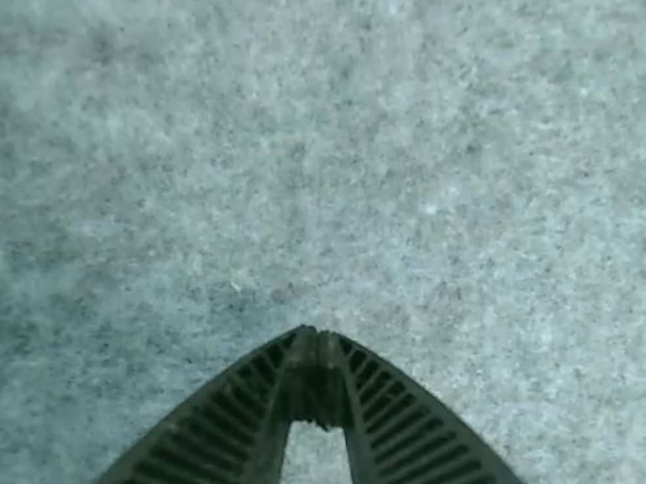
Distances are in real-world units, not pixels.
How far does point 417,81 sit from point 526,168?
34 mm

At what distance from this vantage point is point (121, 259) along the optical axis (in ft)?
0.45

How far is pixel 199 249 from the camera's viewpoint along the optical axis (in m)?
0.14

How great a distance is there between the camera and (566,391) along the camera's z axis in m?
0.14

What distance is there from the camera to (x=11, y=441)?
13.4cm

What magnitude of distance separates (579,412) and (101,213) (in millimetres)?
122

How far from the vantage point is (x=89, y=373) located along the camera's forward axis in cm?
13.6

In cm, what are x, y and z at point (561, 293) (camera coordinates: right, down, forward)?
(5.8, 1.3, 14.1)

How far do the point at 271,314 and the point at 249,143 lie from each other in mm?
41

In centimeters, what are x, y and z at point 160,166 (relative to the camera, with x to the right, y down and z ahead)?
(-3.7, -1.7, 13.9)

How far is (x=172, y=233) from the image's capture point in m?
0.14

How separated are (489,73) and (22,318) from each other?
123 mm

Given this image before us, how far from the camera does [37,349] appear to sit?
136 mm

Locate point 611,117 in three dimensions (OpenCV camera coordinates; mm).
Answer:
(73, -32, 145)

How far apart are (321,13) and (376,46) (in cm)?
1.5

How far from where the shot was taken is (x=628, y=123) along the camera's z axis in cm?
14.5

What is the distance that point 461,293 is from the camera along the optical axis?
0.14 m

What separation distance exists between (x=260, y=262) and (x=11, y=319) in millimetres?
56
